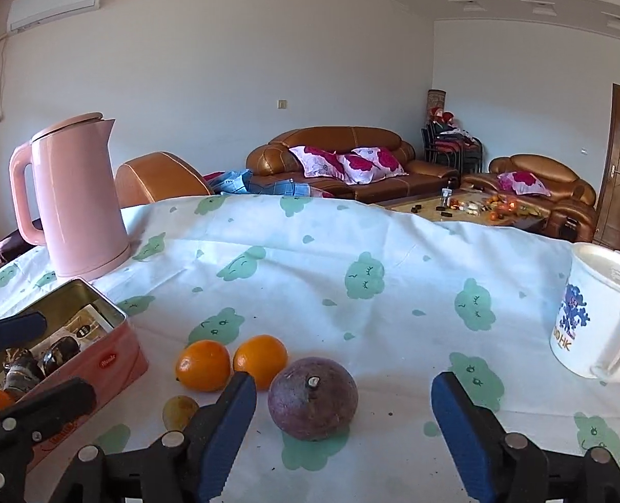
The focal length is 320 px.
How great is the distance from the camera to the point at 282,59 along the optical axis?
8.579 feet

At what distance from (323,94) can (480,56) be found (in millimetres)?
2394

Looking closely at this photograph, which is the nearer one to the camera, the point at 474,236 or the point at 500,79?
the point at 474,236

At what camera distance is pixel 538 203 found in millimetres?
2393

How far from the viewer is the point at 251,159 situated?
2.674 m

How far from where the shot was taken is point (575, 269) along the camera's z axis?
0.622 ft

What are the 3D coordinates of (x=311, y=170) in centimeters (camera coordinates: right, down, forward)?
(0.2, -62.6, 238.0)

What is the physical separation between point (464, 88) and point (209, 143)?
3.434 m

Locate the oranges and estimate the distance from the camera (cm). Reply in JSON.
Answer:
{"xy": [203, 365], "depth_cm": 19.2}

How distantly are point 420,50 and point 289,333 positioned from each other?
15.564 feet

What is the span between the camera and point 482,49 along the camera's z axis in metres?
3.179

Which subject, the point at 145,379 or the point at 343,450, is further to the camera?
the point at 145,379

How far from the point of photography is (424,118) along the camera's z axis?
160.62 inches

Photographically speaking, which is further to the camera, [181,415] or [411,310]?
[411,310]

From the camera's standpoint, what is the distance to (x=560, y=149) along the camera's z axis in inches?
110.17

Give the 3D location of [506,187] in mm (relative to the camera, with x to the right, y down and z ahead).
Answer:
(1977, -726, 2736)

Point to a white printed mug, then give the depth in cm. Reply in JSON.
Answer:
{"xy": [600, 321], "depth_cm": 16.0}

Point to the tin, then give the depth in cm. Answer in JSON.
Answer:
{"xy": [98, 356], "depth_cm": 18.0}

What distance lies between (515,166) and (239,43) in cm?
319.6

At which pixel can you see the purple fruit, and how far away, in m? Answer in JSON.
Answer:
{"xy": [313, 405], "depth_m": 0.146}

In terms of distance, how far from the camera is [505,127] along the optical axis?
130.45 inches
